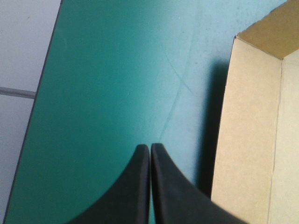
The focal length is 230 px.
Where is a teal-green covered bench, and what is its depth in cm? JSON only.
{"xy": [108, 70], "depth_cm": 32.6}
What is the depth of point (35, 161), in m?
0.297
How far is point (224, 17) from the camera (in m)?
0.350
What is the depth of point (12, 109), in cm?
30.0
